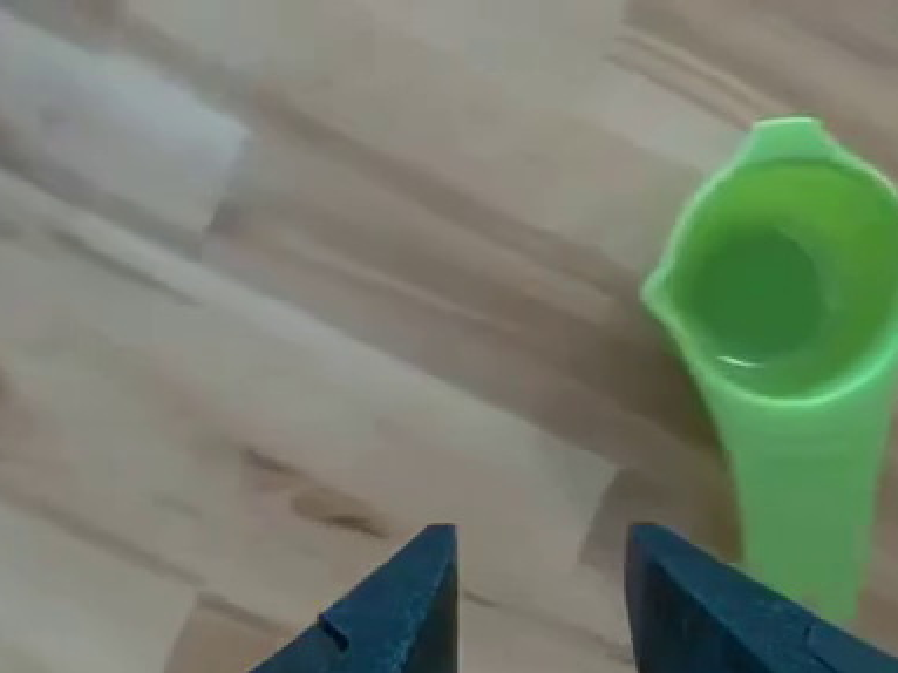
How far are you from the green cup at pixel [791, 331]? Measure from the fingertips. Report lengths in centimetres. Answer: About 14.6 cm.
